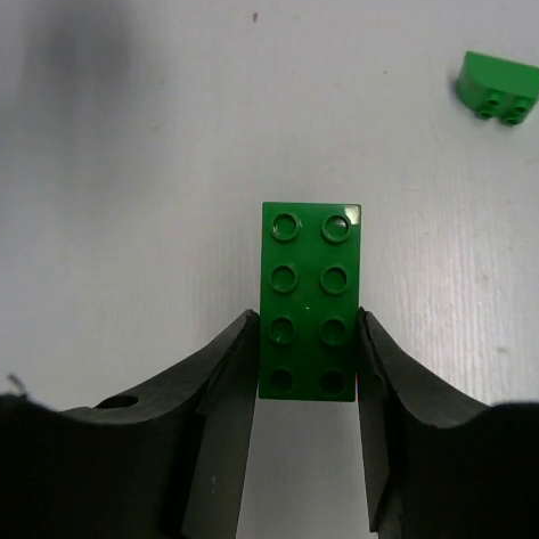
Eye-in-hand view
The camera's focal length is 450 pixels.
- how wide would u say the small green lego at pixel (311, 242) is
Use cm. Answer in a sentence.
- The small green lego at pixel (311, 242) has a width of 3.0 cm.
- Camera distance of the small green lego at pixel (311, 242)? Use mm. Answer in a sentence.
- The camera is separated from the small green lego at pixel (311, 242) by 143 mm.
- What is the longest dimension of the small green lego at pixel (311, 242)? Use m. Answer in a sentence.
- The maximum extent of the small green lego at pixel (311, 242) is roughly 0.063 m.
